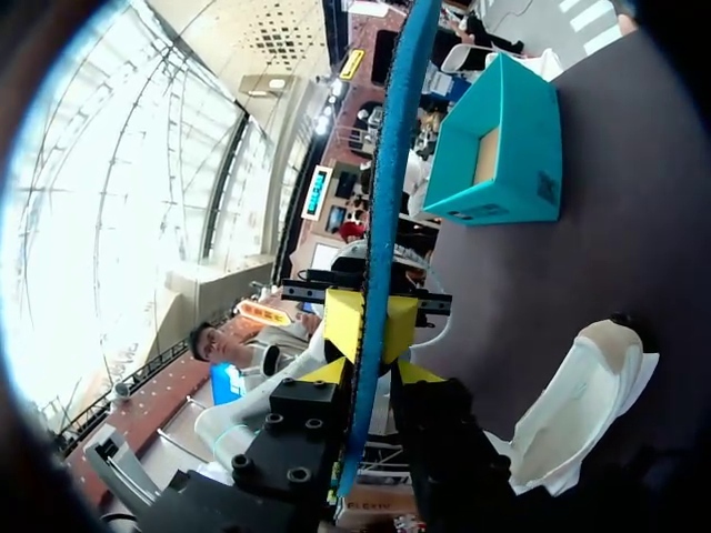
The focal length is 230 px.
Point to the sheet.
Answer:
(389,167)

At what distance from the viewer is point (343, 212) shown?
7.10 metres

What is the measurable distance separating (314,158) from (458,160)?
728.4 cm

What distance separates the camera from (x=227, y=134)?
4603mm

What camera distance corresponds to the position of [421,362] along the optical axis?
2.315ft

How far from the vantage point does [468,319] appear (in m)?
0.51

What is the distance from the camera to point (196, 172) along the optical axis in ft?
13.70

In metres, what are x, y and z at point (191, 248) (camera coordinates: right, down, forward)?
(-4.615, -0.643, 4.672)

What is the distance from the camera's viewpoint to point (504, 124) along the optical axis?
0.25m

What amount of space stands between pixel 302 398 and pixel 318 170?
25.577 feet

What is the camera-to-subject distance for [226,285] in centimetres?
536.1

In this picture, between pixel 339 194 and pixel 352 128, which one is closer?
pixel 352 128

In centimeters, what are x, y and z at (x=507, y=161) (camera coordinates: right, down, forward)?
(18.6, -15.3, 25.5)

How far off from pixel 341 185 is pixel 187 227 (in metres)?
4.75

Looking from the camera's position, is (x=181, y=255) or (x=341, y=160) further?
(x=341, y=160)

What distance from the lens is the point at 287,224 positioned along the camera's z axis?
23.601ft

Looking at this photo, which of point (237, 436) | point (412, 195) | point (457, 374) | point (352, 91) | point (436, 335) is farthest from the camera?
point (352, 91)

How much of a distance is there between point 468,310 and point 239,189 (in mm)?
6856
